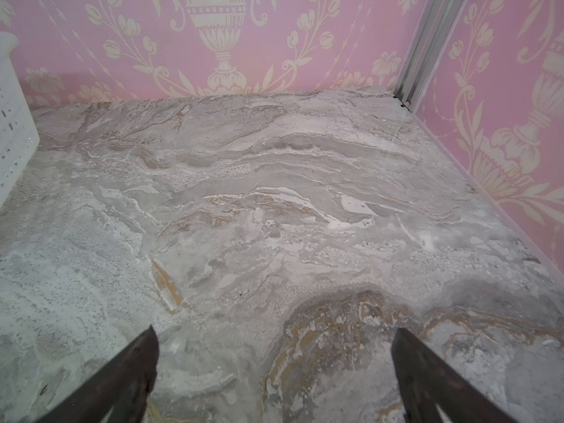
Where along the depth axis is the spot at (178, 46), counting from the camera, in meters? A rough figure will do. 0.34 meters
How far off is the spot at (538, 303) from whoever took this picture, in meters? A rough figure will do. 0.19 meters
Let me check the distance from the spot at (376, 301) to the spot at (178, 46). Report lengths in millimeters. 405 millimeters
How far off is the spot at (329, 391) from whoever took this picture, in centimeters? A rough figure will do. 15 centimeters
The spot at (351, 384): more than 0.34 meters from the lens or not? no
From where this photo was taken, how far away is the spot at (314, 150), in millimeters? 302 millimeters
